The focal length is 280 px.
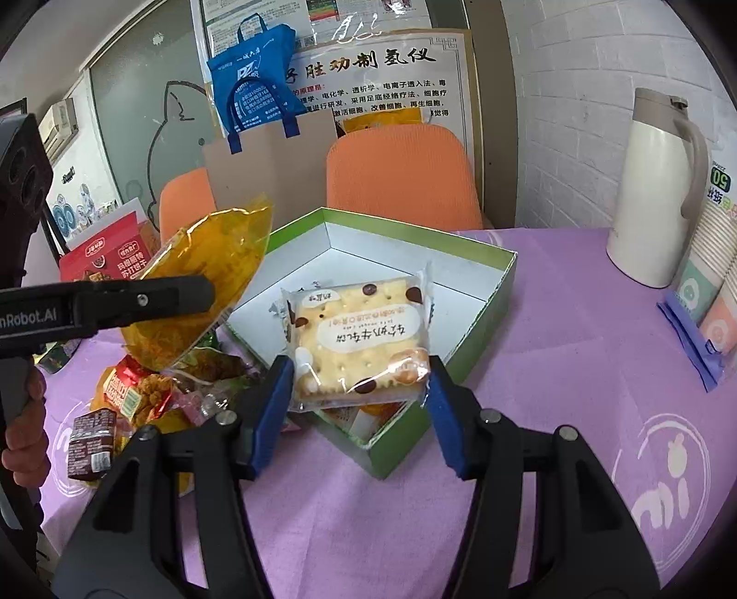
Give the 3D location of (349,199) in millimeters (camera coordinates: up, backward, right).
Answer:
(211, -643, -14)

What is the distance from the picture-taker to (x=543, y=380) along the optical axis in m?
0.189

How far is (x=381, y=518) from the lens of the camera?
5.36 inches

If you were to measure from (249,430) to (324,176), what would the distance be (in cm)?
75.4

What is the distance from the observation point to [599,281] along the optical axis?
25.8cm

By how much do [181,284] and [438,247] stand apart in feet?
0.803

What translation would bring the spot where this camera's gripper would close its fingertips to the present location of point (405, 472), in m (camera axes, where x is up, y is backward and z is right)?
(-0.087, -0.032, 0.033)

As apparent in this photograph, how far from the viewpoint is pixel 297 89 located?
78.8 centimetres

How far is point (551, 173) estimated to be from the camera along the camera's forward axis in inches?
23.60

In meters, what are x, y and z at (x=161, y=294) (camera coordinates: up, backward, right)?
(-0.002, -0.095, -0.078)

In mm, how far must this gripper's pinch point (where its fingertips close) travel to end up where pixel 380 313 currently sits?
28

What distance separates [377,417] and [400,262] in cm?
19.9

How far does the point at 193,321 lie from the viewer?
0.117m

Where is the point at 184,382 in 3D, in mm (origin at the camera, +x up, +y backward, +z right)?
(-81, -207, -151)

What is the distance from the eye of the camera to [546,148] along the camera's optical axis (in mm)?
590

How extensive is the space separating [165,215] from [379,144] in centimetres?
81.1

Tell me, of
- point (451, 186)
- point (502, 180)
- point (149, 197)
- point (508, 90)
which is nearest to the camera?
point (451, 186)

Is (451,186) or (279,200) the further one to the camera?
(279,200)

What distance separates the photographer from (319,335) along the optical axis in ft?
0.421

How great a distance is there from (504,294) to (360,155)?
52.1 centimetres

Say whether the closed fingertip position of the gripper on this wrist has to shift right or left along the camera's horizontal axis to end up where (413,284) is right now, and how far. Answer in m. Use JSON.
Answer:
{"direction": "right", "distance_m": 0.027}

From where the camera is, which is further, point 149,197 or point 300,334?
point 149,197

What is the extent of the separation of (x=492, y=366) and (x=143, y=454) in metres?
0.239

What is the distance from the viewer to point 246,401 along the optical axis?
84 mm

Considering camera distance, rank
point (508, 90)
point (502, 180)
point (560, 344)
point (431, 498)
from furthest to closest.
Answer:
1. point (502, 180)
2. point (508, 90)
3. point (560, 344)
4. point (431, 498)

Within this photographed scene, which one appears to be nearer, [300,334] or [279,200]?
[300,334]

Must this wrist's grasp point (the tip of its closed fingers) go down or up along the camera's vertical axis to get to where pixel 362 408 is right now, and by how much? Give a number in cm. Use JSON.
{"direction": "down", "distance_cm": 4.9}
